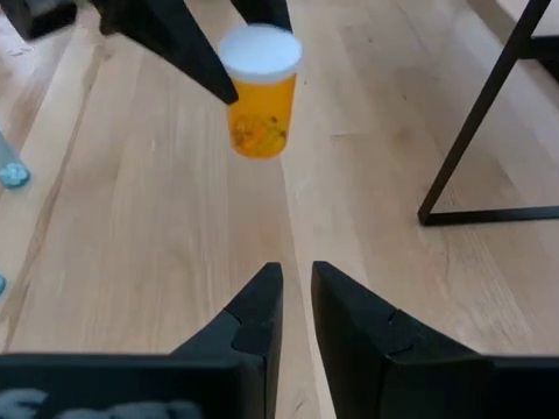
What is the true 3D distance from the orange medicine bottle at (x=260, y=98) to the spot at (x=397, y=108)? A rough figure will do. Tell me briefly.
approx 22 cm

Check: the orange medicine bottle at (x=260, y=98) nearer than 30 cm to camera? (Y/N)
Y

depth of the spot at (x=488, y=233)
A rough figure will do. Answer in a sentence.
That's 29 cm.

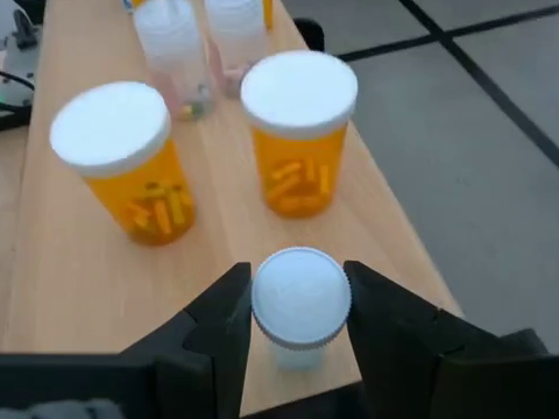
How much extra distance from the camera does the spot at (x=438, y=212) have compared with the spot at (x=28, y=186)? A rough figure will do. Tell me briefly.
Close to 112 cm.

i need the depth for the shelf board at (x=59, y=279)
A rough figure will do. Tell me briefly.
Roughly 17 cm from the viewpoint.

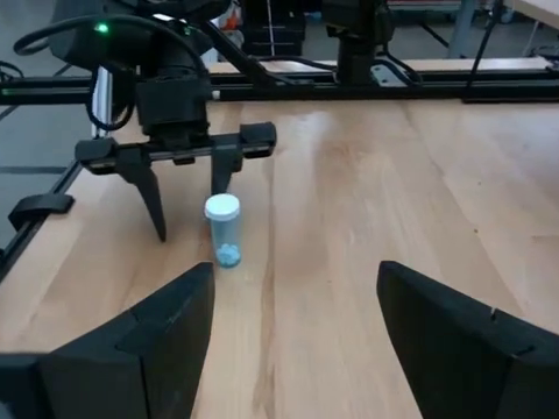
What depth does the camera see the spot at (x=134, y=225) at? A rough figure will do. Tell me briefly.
36 cm.

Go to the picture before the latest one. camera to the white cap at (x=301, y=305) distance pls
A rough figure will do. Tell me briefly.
Estimated at 10 cm.

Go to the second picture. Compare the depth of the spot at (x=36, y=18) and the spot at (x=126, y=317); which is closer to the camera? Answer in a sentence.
The spot at (x=126, y=317) is nearer.

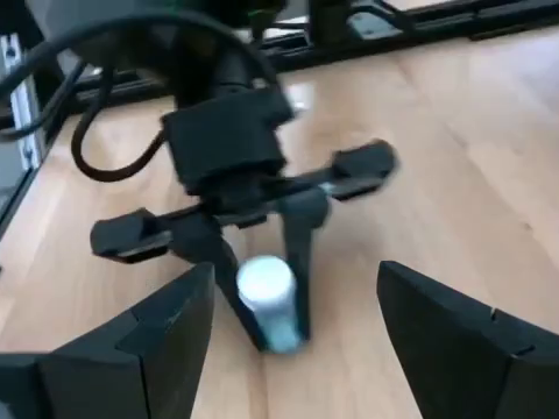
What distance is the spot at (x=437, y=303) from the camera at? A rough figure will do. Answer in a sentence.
It's roughly 8 cm from the lens.

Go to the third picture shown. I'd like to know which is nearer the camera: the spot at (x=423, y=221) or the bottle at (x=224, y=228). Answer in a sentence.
The bottle at (x=224, y=228) is in front.

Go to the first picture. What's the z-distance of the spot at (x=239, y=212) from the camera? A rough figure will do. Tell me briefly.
Depth: 29 cm.

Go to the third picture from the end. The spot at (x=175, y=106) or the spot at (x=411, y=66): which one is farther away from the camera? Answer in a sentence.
I'd go with the spot at (x=411, y=66).

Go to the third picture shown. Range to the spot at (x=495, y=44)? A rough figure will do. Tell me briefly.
320 cm, roughly.

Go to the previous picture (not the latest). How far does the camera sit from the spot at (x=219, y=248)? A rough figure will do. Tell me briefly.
Looks like 31 cm.

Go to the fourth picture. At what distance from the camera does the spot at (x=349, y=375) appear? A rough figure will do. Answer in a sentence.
It's roughly 21 cm from the lens.

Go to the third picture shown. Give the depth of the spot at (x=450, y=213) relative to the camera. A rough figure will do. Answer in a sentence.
The spot at (x=450, y=213) sits about 38 cm away.

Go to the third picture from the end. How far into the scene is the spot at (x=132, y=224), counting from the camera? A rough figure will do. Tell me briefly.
Estimated at 17 cm.

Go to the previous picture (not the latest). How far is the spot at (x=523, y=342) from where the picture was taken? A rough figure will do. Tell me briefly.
6 cm from the camera.

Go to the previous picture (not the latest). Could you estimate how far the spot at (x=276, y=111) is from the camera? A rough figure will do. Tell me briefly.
Approximately 56 cm.

